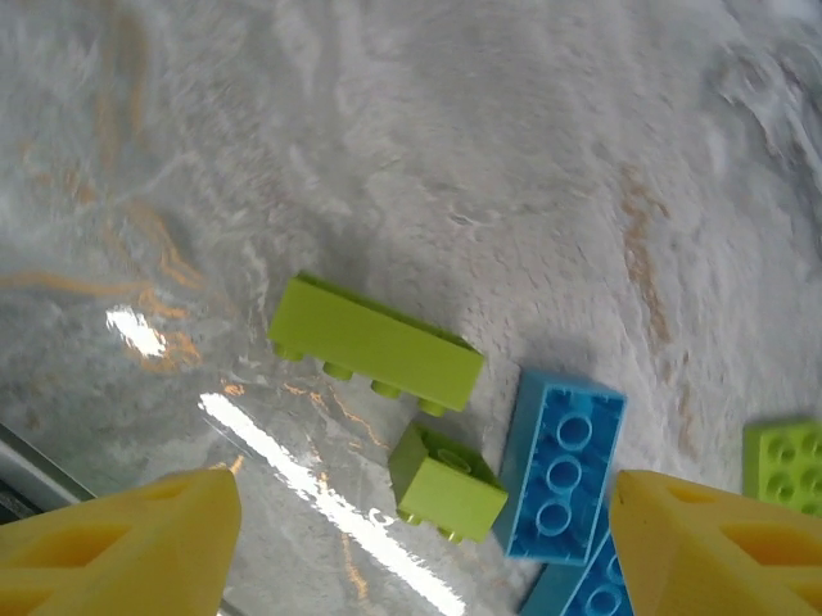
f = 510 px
Input: Explaining to a person looking back at the camera: is the blue brick at (567, 420) on their left or right relative to the lime green brick at (443, 484)?
(A) right
(B) left
Output: B
Input: Does a tool sliding straight from the blue brick at (567, 420) to the lime green brick at (443, 484) move toward the image's left edge?
(A) yes
(B) no
Output: A
